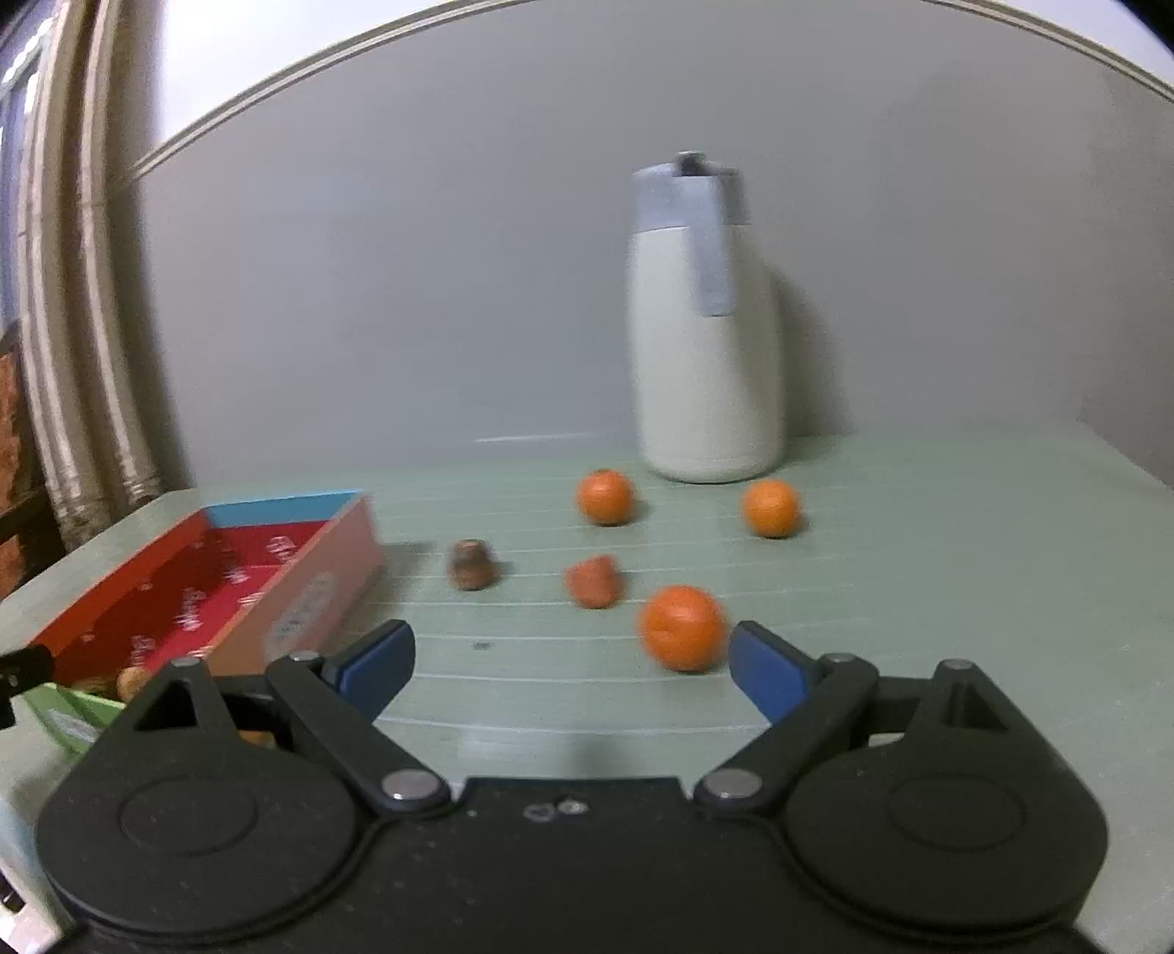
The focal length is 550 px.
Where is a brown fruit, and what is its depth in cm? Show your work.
Pixel: (470, 566)
Opposite edges: (459, 540), (483, 589)
Size in pixels = √((483 − 459)² + (589 − 540)²) = 55 px
Physical size ≈ 3.4 cm
Depth = focal length × physical size / size in pixels = 550 × 3.4 / 55 = 34.0 cm
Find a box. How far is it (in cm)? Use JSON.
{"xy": [219, 594], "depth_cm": 35.3}
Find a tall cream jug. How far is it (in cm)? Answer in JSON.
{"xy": [704, 329], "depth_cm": 39.0}
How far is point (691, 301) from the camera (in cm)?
38.4
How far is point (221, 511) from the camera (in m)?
0.379
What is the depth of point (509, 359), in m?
0.569
